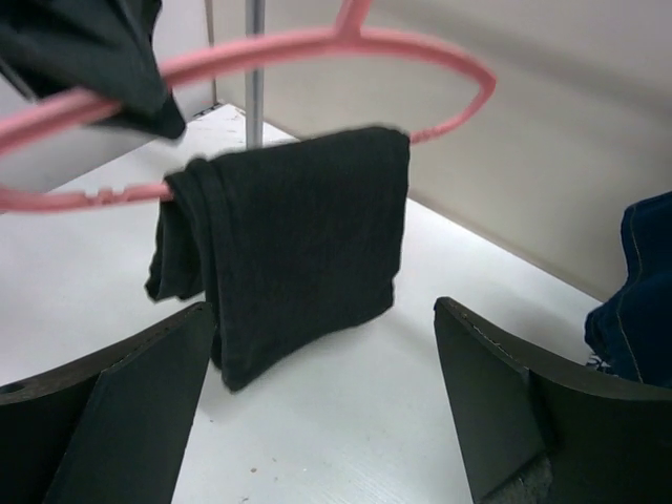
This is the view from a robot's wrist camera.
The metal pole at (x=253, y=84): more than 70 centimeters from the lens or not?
Nope
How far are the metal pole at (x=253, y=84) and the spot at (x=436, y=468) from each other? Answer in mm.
About 503 millimeters, straight-line.
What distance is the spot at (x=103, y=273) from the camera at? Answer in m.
Depth: 0.557 meters.
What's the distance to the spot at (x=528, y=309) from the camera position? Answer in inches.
23.8 inches.
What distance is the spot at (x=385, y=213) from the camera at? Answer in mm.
I'd estimate 390 millimeters.
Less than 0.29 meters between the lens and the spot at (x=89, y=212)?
Nope
